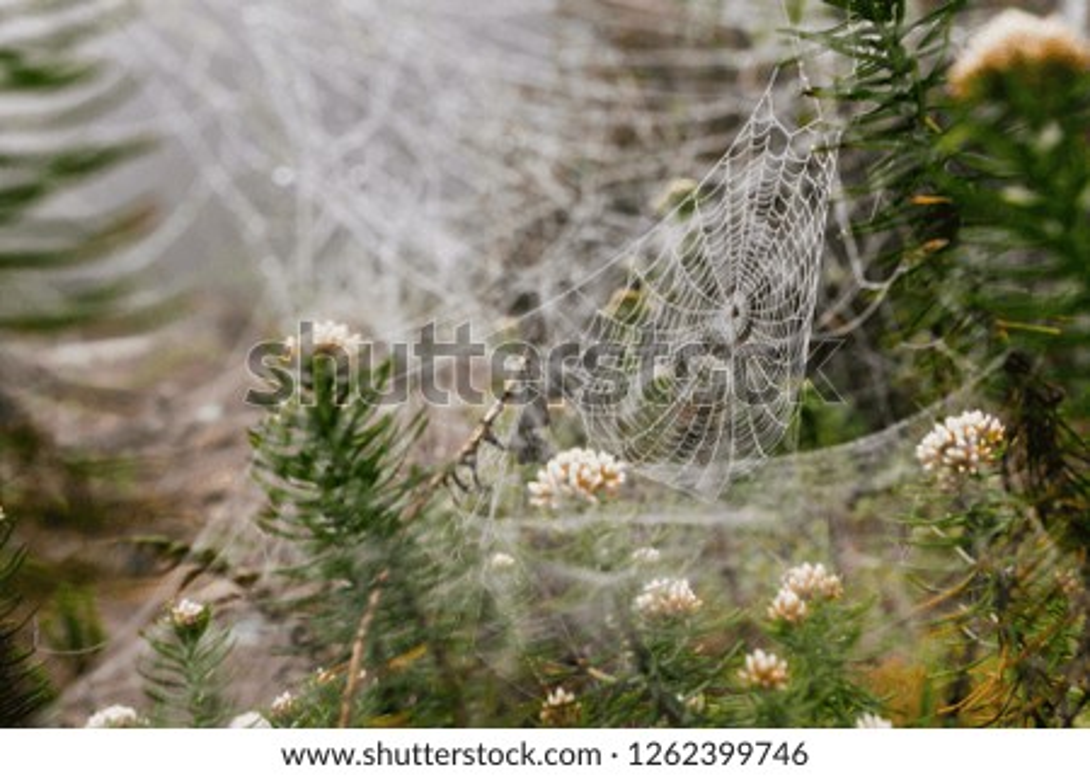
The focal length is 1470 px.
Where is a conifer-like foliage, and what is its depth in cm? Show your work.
Pixel: (364, 545)
Opposite edges: (306, 352), (417, 720)
Span in the image = sqrt((417 - 306)**2 + (720 - 352)**2) = 384 px
True span ~ 13.9 cm
Depth = focal length * true span / span in the image = 1470 * 13.9 / 384 = 53.2 cm
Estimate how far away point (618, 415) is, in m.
0.702
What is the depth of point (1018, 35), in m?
0.397
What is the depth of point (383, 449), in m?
0.519
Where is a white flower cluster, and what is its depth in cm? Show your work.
Pixel: (577, 478)
Opposite edges: (529, 490), (623, 465)
Span in the image = sqrt((623 - 529)**2 + (490 - 465)**2) = 97 px
True span ~ 3.5 cm
Depth = focal length * true span / span in the image = 1470 * 3.5 / 97 = 53.0 cm
